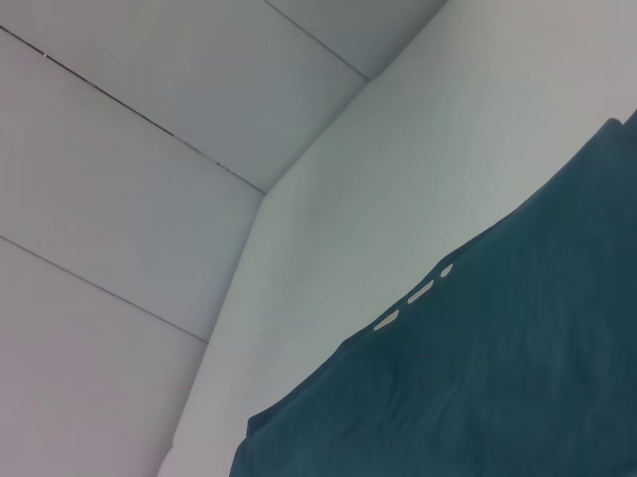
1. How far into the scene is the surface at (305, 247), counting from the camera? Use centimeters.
87.0
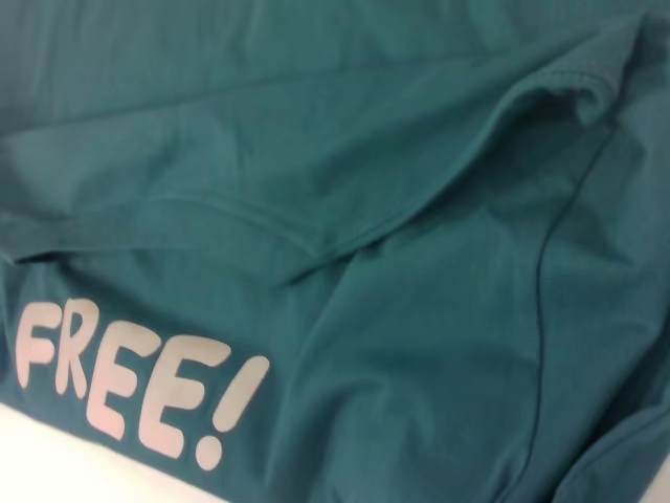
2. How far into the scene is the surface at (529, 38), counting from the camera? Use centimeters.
25.0
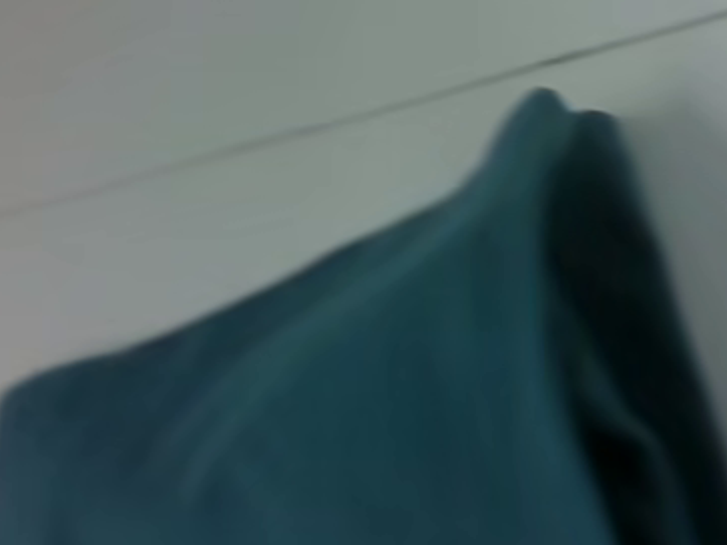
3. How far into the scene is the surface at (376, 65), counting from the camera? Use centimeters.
43.6
